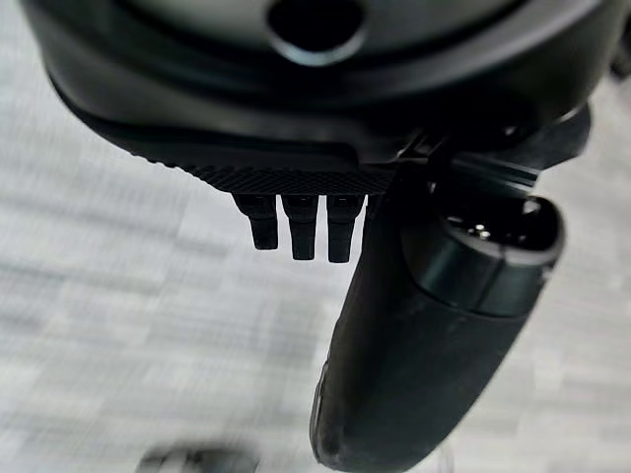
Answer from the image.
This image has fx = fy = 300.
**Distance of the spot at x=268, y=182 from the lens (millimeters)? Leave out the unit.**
86

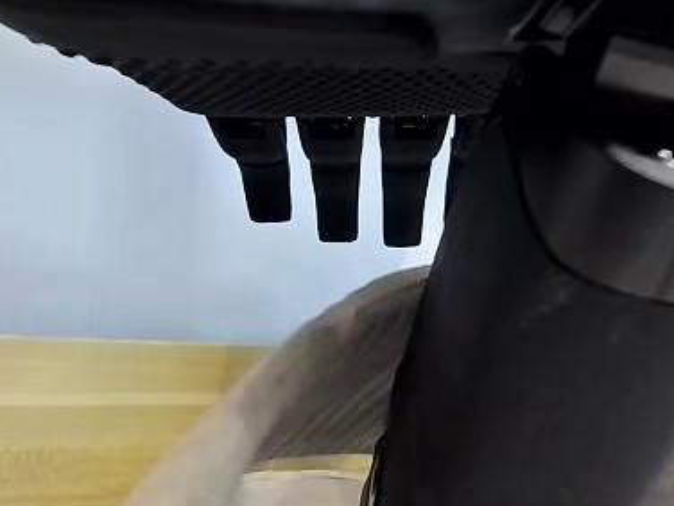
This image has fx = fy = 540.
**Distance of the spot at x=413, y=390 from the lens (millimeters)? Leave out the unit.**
71

